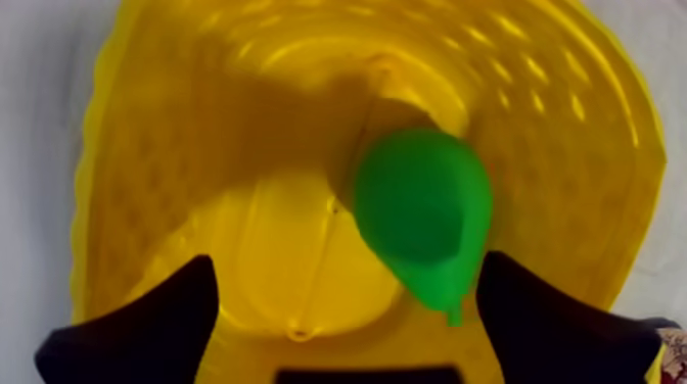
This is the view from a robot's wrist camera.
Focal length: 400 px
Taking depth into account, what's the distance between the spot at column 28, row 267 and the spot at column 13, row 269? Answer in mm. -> approximately 17mm
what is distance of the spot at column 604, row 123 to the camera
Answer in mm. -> approximately 130mm
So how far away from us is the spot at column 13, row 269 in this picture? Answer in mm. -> approximately 204mm
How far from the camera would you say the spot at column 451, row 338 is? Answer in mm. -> approximately 212mm
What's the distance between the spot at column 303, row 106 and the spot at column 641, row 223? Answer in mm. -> approximately 162mm
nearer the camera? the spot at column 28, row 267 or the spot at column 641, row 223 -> the spot at column 641, row 223
